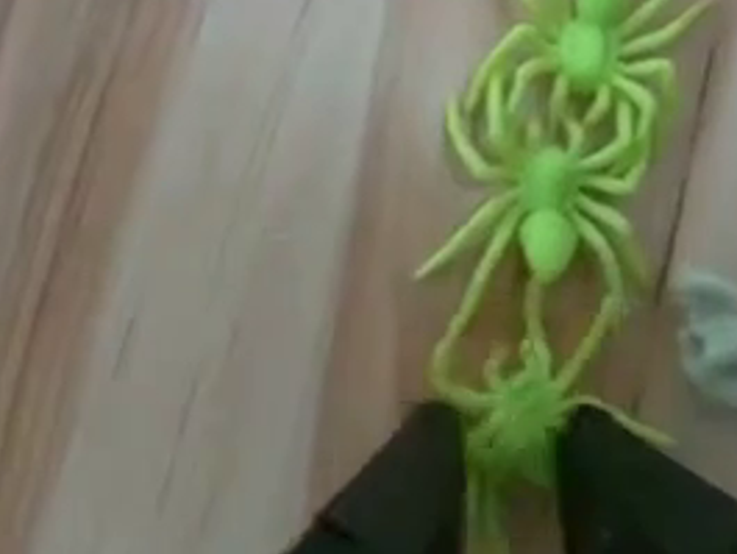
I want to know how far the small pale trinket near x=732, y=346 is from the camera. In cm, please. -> 10.7
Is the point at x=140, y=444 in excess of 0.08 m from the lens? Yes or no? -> yes
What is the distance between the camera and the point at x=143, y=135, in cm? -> 10.1
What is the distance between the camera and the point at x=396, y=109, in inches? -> 4.0
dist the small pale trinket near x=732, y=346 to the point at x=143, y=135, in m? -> 0.073
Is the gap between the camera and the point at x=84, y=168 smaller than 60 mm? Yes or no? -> no
